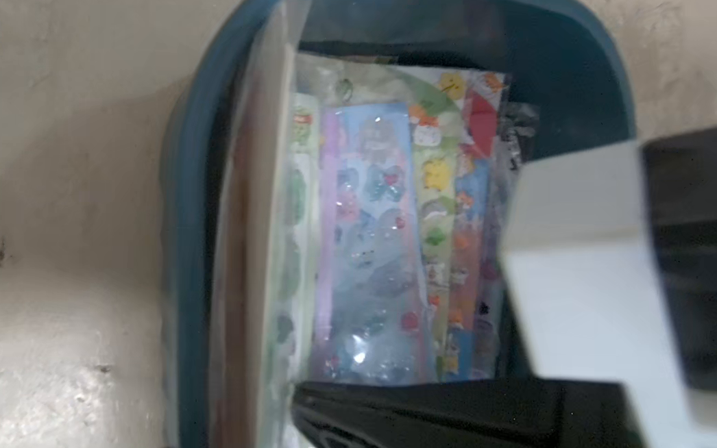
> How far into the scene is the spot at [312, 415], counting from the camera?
15.9cm.
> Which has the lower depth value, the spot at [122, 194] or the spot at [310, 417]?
The spot at [122, 194].
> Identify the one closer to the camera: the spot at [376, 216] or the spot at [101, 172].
The spot at [101, 172].
